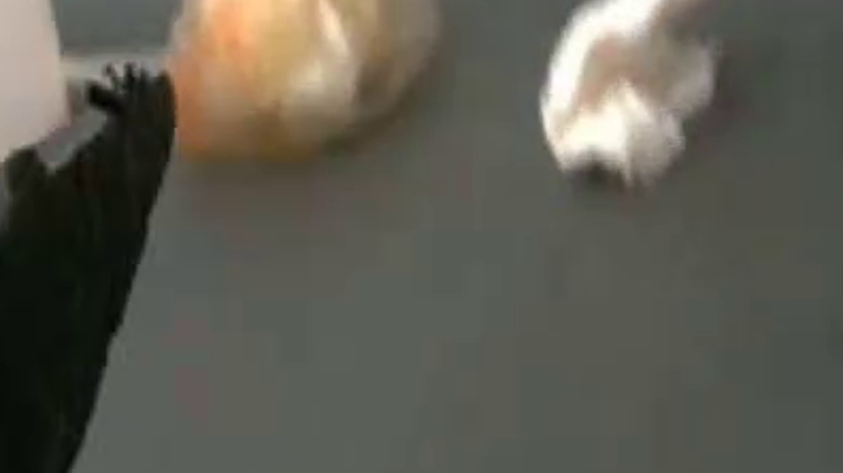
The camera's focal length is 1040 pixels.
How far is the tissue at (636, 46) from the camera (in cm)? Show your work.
Physical size ≈ 5.5 cm
Edge pixels: (571, 14), (716, 86)
Size in pixels = √((716 − 571)² + (86 − 14)²) = 162 px
Depth = focal length × physical size ÷ size in pixels = 1040 × 5.5 ÷ 162 = 35.3 cm
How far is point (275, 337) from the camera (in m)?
0.315
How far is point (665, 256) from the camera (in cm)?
30.1
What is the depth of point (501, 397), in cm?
27.5
